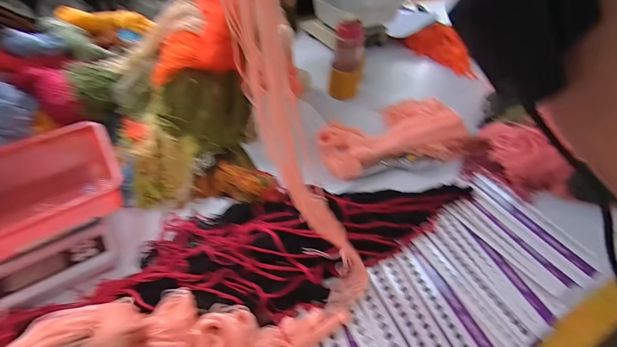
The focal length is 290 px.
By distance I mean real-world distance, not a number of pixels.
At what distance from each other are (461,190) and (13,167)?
0.80 meters

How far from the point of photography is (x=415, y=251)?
0.48 m

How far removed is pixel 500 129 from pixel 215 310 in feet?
2.10

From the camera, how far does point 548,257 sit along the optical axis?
481 millimetres

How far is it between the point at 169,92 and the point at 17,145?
0.26m

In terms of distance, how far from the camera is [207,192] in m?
0.53

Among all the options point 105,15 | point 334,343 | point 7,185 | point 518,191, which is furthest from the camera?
point 105,15

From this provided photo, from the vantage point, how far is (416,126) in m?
0.65

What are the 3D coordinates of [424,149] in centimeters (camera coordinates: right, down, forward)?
(25.2, -5.1, 62.0)

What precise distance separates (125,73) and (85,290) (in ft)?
1.44

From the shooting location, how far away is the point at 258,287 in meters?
0.40

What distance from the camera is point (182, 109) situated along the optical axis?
1.794 feet

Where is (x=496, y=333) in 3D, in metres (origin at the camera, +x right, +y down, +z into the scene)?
(0.260, 0.221, 0.396)

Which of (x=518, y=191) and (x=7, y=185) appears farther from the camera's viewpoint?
(x=518, y=191)

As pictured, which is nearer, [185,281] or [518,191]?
[185,281]

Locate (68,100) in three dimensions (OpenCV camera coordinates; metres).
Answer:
(-0.467, -0.143, 0.555)

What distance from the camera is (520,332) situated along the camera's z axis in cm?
39.6

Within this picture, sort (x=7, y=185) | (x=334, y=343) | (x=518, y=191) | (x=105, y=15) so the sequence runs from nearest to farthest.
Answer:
(x=334, y=343) → (x=7, y=185) → (x=518, y=191) → (x=105, y=15)

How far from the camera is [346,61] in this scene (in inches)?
27.80

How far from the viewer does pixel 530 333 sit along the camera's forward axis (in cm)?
39.5

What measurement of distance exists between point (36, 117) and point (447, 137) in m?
0.84

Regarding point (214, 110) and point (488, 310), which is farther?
point (214, 110)

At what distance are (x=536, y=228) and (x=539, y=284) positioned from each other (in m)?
0.12
